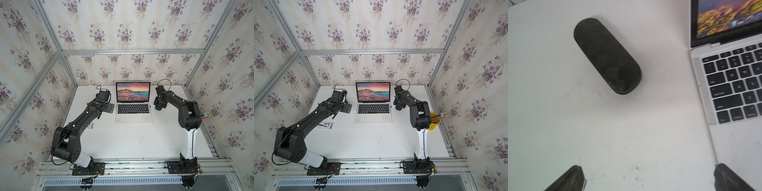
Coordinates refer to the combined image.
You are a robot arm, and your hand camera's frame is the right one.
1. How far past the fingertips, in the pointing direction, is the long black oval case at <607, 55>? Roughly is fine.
17 cm
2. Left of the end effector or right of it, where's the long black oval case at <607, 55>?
Left
